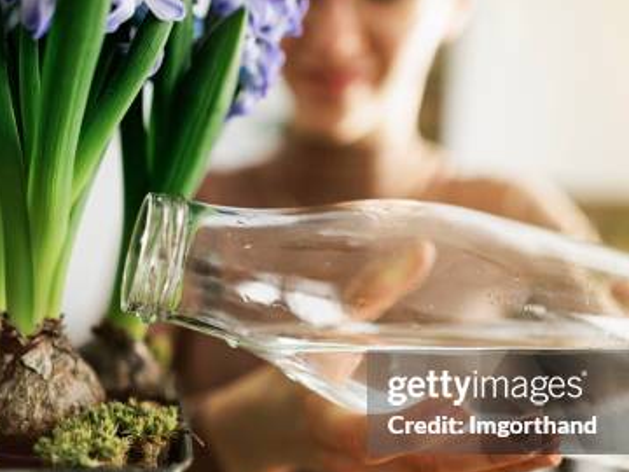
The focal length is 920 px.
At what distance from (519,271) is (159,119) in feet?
0.63

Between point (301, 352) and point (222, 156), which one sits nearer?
point (301, 352)

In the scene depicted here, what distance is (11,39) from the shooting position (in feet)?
1.18

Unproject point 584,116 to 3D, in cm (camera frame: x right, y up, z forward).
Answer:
(57, 25, 197)

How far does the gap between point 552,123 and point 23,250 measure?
1714 mm

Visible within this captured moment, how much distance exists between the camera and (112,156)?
3.95ft

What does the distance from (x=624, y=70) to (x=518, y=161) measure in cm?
37

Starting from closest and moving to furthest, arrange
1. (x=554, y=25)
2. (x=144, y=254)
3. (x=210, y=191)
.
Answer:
(x=144, y=254) → (x=210, y=191) → (x=554, y=25)

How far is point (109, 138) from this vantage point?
1.23ft

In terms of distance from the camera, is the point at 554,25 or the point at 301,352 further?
the point at 554,25

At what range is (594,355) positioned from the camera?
1.46ft

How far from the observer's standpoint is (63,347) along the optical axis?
1.20 feet

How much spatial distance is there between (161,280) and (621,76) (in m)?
1.85

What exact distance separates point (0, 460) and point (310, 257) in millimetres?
164

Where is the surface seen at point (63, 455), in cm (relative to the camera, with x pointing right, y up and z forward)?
(-9, -8, 31)

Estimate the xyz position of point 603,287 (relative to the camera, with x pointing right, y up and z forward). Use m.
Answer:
(0.14, -0.03, 0.47)

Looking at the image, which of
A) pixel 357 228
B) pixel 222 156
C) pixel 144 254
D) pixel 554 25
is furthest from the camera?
pixel 554 25

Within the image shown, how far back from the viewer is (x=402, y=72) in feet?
3.52

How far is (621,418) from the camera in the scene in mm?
452

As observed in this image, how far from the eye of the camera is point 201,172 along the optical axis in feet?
1.47

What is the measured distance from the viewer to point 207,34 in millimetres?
429

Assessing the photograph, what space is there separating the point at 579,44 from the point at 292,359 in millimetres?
1712
